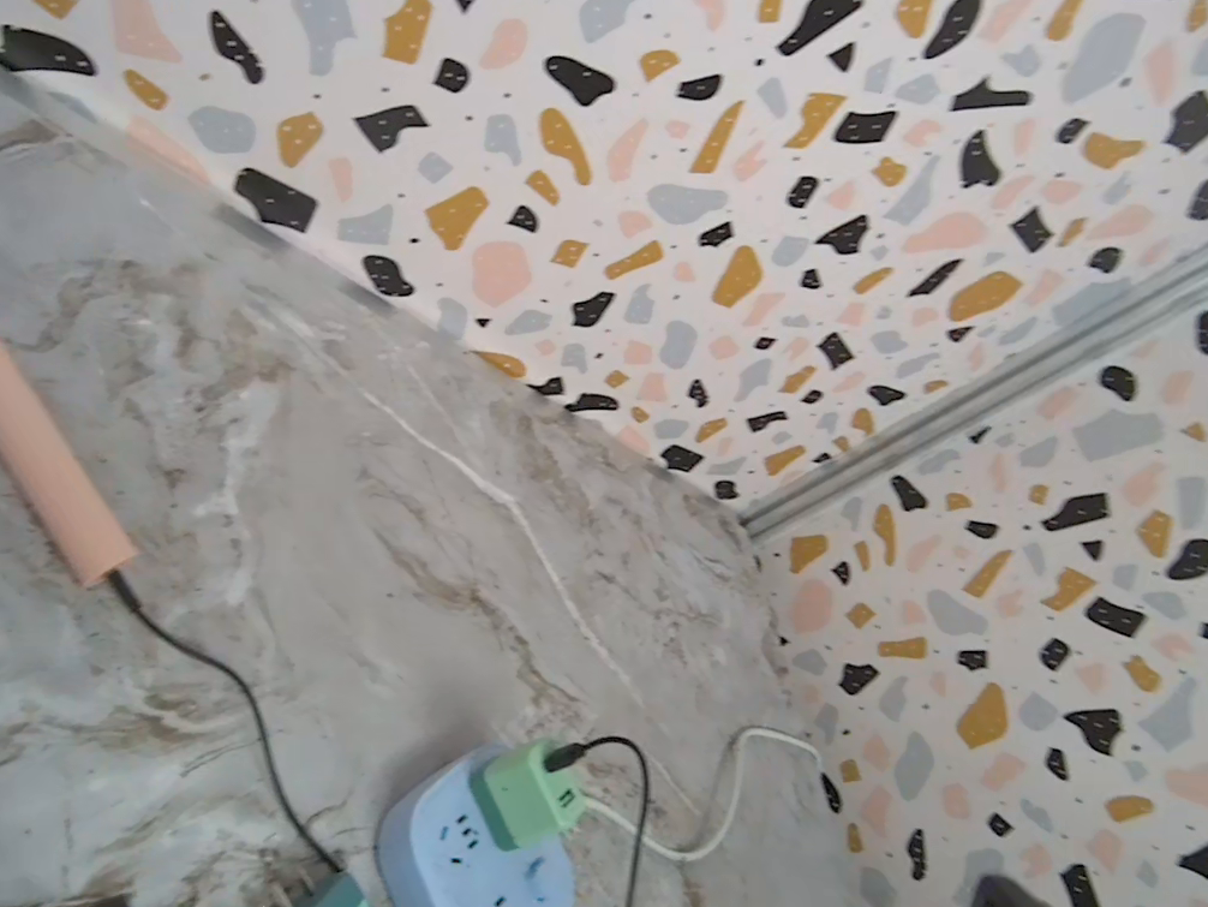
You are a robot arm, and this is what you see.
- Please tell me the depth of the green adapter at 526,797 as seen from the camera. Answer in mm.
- 400 mm
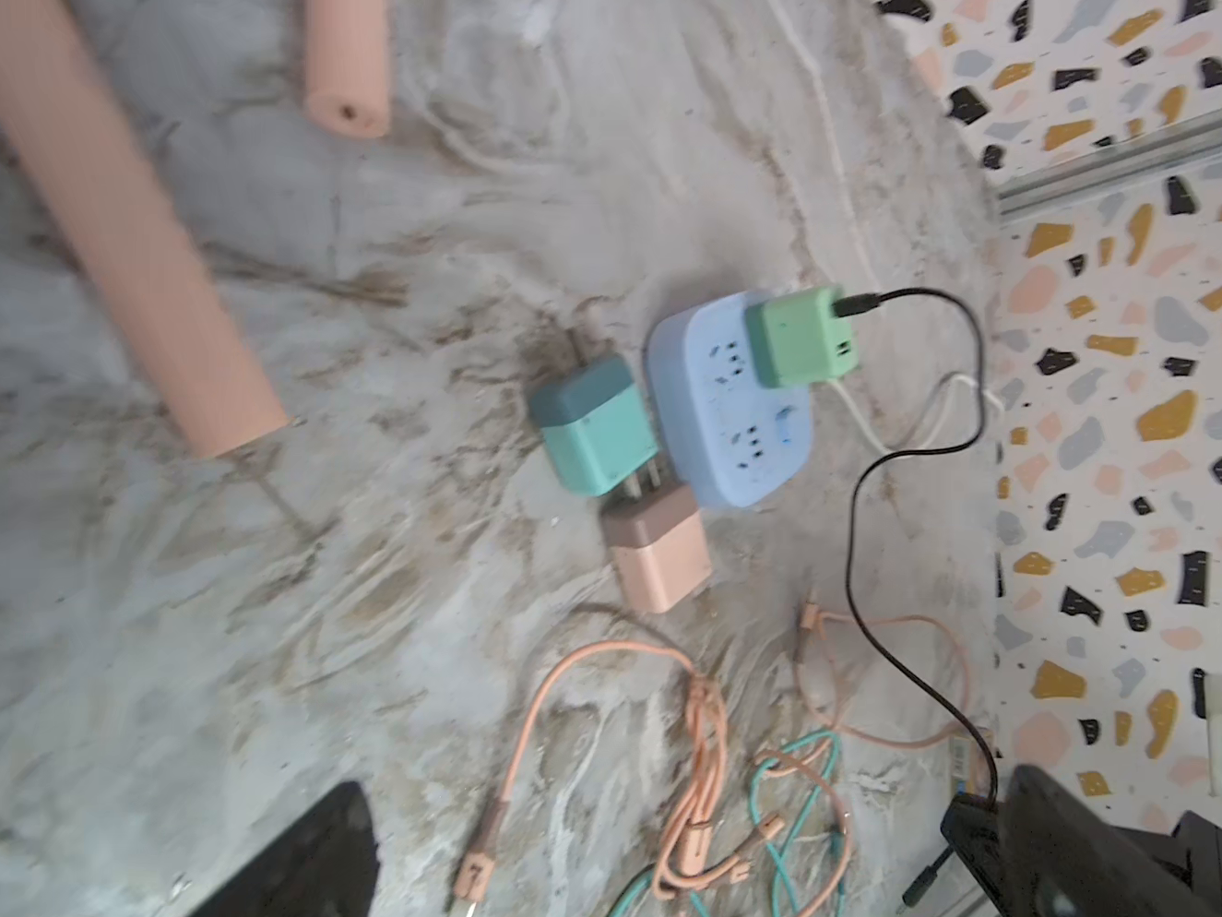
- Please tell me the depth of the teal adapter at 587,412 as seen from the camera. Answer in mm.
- 245 mm
